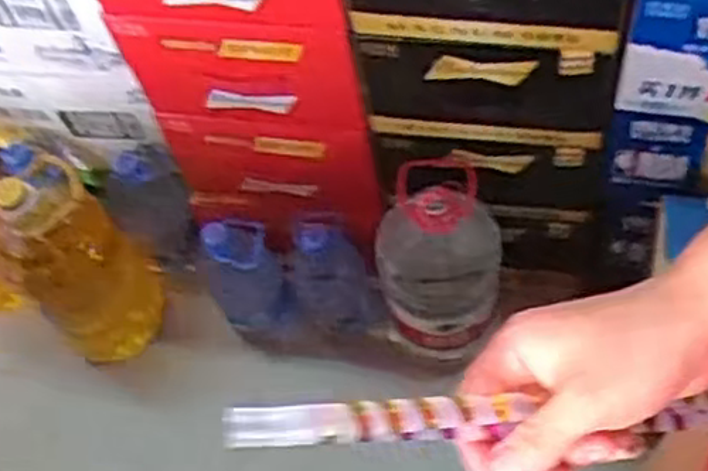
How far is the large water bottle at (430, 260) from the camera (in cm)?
123.8
